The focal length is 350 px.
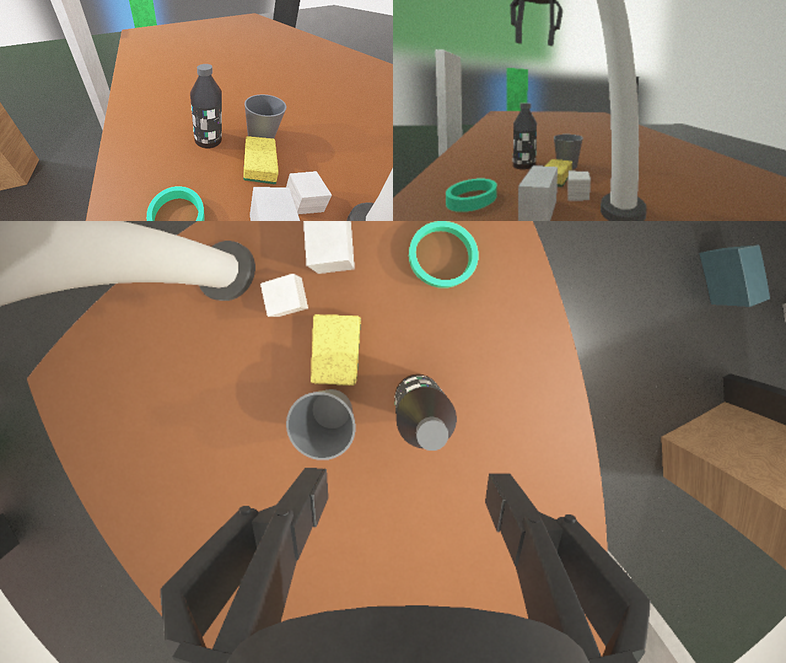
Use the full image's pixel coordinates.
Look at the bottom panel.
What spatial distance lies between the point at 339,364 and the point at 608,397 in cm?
121.1

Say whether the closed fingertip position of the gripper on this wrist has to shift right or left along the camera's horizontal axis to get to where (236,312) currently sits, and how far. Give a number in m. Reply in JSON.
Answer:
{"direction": "left", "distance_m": 0.237}

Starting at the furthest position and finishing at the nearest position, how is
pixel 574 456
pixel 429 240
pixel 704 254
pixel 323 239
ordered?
pixel 704 254
pixel 574 456
pixel 429 240
pixel 323 239

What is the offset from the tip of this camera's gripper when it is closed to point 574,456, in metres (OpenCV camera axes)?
(0.297, 0.004, 0.372)

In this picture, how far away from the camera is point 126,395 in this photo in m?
0.50

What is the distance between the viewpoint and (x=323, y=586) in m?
0.62

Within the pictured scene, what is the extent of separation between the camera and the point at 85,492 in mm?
560

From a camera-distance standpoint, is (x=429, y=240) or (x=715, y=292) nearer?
(x=429, y=240)

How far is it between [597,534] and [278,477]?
59.8 centimetres

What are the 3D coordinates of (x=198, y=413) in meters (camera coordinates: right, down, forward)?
(-0.314, -0.047, 0.510)

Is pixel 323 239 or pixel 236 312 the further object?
pixel 236 312

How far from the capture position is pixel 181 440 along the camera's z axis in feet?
1.72

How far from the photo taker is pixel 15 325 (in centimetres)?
104.3

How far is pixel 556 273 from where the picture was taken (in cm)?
107.9

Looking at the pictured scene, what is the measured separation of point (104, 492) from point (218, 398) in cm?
37.6

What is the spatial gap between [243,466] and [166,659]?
7.700ft

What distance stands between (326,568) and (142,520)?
15.51 inches

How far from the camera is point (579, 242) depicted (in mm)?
1036

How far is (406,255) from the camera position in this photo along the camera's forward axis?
442 millimetres

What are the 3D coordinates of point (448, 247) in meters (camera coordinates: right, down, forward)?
(0.078, -0.271, 0.438)

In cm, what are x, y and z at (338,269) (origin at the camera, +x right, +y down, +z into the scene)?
(-7.4, -23.2, 43.4)

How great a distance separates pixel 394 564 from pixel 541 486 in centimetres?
28.7

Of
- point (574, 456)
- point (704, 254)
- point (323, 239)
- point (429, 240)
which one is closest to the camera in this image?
point (323, 239)

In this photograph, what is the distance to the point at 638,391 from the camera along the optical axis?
1.22m

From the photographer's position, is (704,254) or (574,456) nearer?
(574,456)

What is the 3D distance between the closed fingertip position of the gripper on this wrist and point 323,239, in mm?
342
